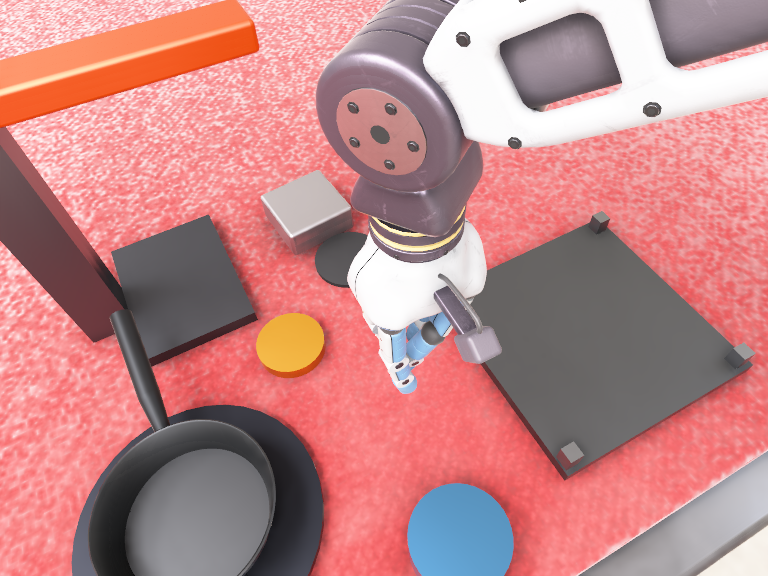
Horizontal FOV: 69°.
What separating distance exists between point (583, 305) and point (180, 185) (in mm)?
571

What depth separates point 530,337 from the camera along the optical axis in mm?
611

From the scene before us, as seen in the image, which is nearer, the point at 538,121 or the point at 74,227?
the point at 538,121

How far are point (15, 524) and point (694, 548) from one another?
2.082 feet

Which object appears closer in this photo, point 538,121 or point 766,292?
point 538,121

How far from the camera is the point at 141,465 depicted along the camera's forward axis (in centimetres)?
52.5

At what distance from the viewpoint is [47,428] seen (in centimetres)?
58.9

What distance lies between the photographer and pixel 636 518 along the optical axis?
20.10 inches

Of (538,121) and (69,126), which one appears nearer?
(538,121)

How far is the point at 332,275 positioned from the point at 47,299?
35.5 cm

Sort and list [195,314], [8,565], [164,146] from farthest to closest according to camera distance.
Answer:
1. [164,146]
2. [195,314]
3. [8,565]

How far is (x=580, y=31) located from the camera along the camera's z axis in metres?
0.192

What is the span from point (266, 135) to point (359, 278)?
576 millimetres

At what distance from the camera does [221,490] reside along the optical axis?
0.527m

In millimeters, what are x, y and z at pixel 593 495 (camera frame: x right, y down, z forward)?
(197, 195, 524)

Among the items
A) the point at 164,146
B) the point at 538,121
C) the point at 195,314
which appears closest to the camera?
the point at 538,121

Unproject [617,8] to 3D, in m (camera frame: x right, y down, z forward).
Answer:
(0.072, -0.086, 0.171)

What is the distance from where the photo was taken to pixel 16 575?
0.506 meters

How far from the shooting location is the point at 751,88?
0.561 feet

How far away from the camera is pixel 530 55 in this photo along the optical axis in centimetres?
20.6

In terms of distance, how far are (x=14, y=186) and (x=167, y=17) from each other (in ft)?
0.636

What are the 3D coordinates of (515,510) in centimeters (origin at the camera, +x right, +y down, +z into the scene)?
(12.3, 20.7, 51.9)

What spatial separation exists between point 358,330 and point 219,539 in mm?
256
